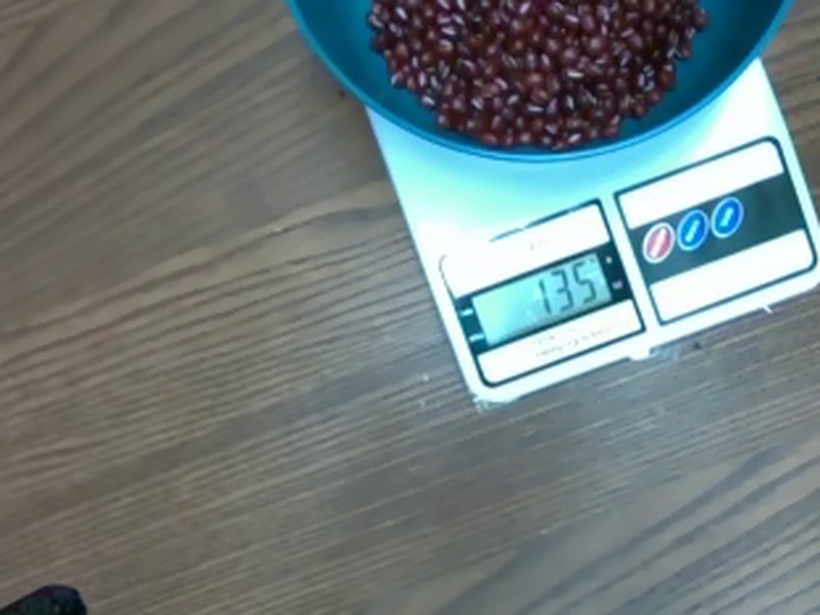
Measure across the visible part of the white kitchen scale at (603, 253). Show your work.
Physical span ≈ 15.2 cm
Edge pixels: (423, 263), (790, 141)
Span in the image = √((790 − 423)² + (263 − 141)²) = 387 px
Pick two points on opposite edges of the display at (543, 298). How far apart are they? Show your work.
Physical span ≈ 5.1 cm
Edge pixels: (481, 322), (602, 276)
Span in the image = √((602 − 481)² + (322 − 276)²) = 129 px
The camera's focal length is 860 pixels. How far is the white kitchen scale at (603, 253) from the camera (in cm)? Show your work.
Distance from the camera = focal length × physical span ÷ span in the image = 860 × 15.2 ÷ 387 = 33.8 cm
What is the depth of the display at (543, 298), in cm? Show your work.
Distance from the camera = focal length × physical span ÷ span in the image = 860 × 5.1 ÷ 129 = 34.0 cm
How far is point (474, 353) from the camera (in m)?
0.340
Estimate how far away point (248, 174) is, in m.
0.361
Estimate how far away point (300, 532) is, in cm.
35.4
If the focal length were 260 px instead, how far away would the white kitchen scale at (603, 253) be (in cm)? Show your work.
Distance from the camera = focal length × physical span ÷ span in the image = 260 × 15.2 ÷ 387 = 10.2 cm
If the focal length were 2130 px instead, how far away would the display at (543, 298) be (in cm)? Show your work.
Distance from the camera = focal length × physical span ÷ span in the image = 2130 × 5.1 ÷ 129 = 84.2 cm
